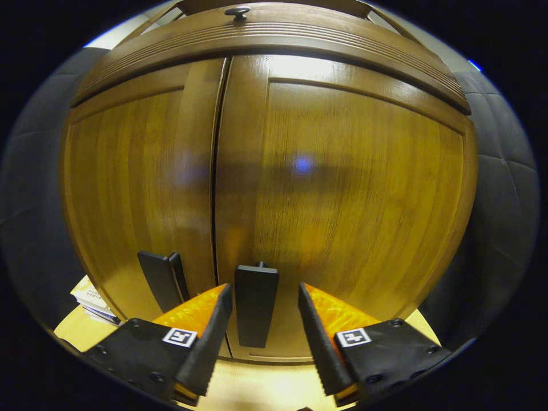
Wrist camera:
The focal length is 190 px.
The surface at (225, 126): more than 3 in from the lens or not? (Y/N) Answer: Y
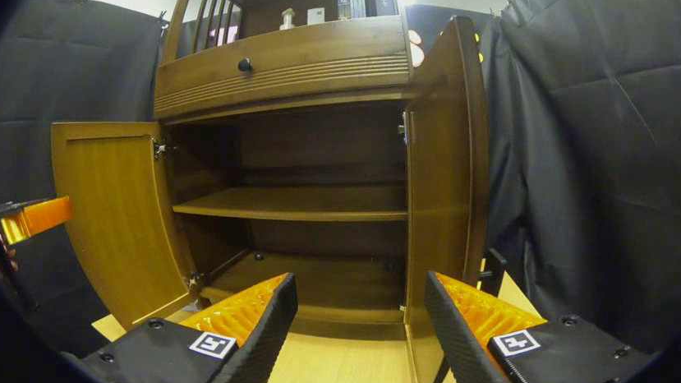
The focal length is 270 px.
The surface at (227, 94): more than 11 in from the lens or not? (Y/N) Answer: Y
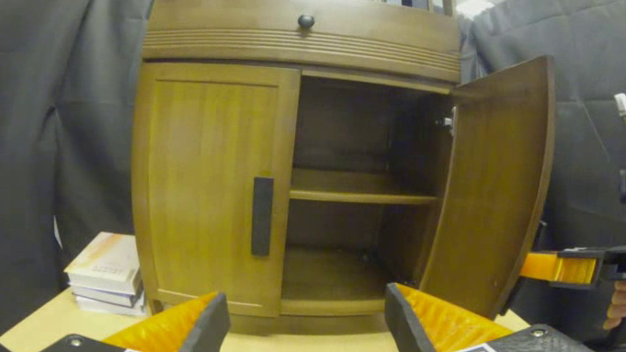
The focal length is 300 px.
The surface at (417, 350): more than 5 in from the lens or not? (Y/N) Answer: N
